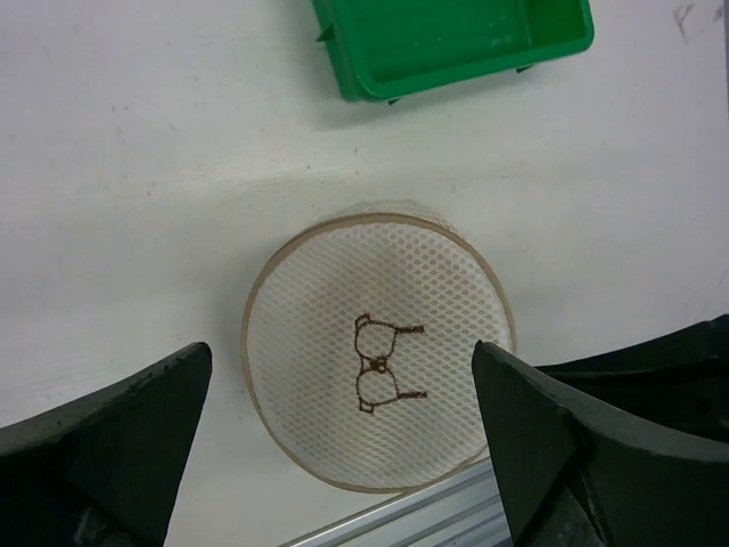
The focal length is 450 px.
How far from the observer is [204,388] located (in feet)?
0.468

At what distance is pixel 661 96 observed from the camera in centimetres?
54.7

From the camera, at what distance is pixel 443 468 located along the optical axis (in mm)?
251

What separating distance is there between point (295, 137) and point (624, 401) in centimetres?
28.6

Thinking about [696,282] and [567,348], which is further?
[696,282]

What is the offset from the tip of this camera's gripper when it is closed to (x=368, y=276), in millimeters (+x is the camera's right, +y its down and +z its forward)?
(6, -25, 87)

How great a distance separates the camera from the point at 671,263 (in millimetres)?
570

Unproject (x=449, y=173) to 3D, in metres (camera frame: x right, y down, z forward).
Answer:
(0.072, -0.096, 0.414)

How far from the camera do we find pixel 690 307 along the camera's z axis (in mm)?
594

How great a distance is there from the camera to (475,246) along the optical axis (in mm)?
432

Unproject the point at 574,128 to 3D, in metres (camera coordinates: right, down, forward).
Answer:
(0.222, -0.163, 0.484)

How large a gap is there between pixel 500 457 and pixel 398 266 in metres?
0.128

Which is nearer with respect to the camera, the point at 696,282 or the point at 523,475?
the point at 523,475

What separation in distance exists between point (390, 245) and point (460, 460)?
0.128 meters

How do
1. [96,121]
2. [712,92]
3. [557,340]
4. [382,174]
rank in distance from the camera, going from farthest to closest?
[712,92] → [557,340] → [382,174] → [96,121]

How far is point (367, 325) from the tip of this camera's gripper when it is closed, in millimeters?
92

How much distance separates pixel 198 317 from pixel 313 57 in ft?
0.727

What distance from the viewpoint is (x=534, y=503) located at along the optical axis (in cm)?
10.0

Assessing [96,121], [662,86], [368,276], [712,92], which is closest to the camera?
[368,276]

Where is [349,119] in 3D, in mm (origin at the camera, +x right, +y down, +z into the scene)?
(-19, -131, 368)

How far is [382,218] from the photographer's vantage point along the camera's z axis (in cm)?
23.1

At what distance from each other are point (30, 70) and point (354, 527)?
1.360 ft

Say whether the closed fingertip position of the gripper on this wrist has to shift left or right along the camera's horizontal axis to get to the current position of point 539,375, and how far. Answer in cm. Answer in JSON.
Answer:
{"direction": "right", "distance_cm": 5.1}

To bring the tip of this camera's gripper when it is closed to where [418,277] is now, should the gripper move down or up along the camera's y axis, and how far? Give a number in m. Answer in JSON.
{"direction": "up", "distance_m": 0.024}

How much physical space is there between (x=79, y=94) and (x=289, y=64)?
0.147m

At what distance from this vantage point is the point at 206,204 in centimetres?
32.2

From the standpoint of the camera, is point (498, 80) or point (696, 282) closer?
point (498, 80)
